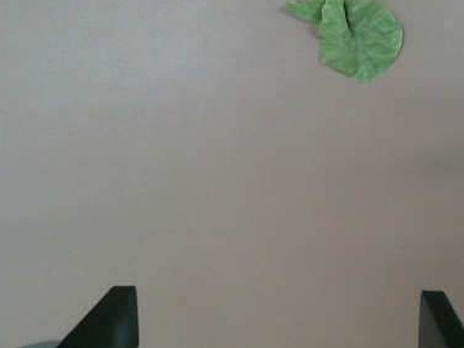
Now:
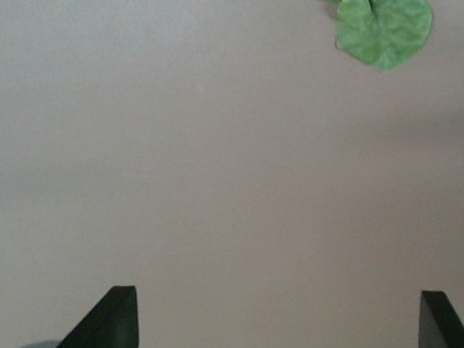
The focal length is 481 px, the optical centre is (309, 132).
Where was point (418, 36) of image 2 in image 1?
[392, 50]
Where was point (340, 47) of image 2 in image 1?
[324, 62]
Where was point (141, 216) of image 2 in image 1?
[150, 223]
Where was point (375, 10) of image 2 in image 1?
[352, 28]
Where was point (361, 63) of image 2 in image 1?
[343, 76]
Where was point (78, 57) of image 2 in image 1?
[94, 80]
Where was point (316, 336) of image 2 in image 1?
[314, 335]
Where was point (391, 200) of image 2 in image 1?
[377, 200]
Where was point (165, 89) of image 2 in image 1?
[170, 106]
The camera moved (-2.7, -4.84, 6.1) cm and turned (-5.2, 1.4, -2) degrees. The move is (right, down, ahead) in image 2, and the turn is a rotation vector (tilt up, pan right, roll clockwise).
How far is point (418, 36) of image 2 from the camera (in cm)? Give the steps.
Match in image 1: (392, 50)
Lens distortion: small
With the camera's turn undone = (392, 50) rotated by (5.2, -1.4, 2) degrees = (385, 7)
Parallax in x = 385 − 418 = -33 px
Pixels from centre = 385 − 309 = 76 px
Depth = (focal length × move right − pixels from centre × move ahead) ÷ parallax = (481 × (-2.7) − 76 × 6.1) ÷ (-33) = (-1298.7 − 463.6) ÷ (-33) = -1762.3 ÷ (-33) = 53.4 cm
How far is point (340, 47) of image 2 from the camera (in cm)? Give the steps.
Match in image 1: (324, 62)
Lens distortion: small
With the camera's turn undone = (324, 62) rotated by (5.2, -1.4, 2) degrees = (316, 17)
Parallax in y = 17 − 47 = -30 px
Pixels from centre = 17 − 132 = -115 px
Depth = (focal length × move down − pixels from centre × move ahead) ÷ parallax = (481 × (-4.84) − (-115) × 6.1) ÷ (-30) = (-2328.04 − (-701.5)) ÷ (-30) = -1626.54 ÷ (-30) = 54.2 cm
